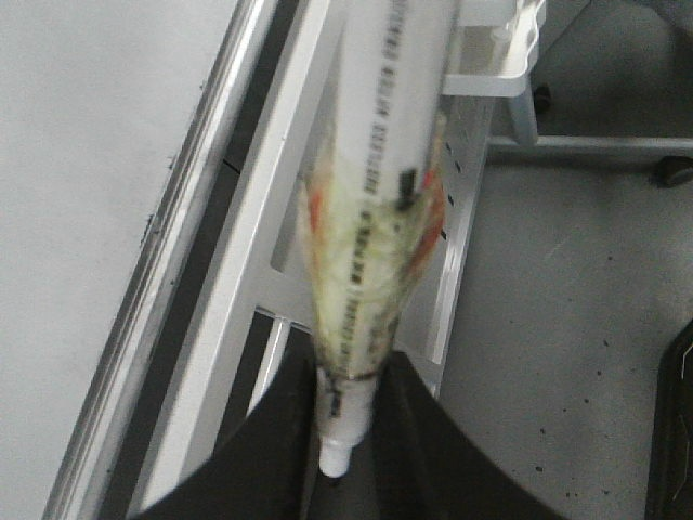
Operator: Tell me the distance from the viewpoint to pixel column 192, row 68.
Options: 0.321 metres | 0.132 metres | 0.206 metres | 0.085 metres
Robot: 0.206 metres
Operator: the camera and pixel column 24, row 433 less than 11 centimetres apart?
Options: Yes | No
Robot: No
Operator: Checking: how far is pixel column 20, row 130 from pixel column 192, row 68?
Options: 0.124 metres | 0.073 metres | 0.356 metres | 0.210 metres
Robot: 0.073 metres
